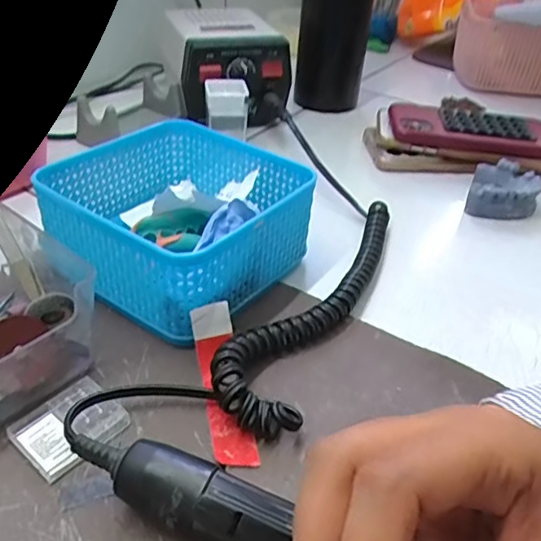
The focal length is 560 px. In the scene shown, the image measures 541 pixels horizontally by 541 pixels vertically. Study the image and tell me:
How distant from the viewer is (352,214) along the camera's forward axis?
1.418 feet

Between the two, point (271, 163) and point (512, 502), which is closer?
point (512, 502)

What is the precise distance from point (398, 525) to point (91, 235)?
227mm

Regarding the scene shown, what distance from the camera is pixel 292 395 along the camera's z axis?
11.38 inches

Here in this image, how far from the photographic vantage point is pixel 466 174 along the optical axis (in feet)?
1.627

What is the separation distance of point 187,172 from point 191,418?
209mm

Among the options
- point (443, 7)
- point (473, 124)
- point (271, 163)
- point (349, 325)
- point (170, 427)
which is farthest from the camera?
point (443, 7)

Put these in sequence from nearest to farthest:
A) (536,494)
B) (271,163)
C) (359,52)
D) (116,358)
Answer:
(536,494) → (116,358) → (271,163) → (359,52)

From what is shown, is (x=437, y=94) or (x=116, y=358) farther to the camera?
(x=437, y=94)

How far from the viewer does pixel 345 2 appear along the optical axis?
1.781 feet

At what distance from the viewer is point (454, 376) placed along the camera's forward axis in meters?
0.302

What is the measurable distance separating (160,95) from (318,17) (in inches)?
6.70

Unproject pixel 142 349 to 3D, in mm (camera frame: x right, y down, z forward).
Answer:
(-70, 43, 308)

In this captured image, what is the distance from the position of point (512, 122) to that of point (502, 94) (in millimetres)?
176

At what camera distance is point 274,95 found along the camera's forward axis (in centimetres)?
52.5

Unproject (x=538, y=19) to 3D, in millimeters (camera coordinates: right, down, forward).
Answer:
(291, -273, 606)

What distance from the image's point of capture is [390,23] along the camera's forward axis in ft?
2.613

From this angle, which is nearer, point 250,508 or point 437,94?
point 250,508

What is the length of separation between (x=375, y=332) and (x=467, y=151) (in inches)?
9.60

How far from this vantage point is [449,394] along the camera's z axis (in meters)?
0.294

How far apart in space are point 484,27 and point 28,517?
65.5 cm

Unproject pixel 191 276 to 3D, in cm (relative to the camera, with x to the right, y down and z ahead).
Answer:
(-4.0, 0.3, 28.3)

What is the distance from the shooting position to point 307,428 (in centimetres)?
27.4
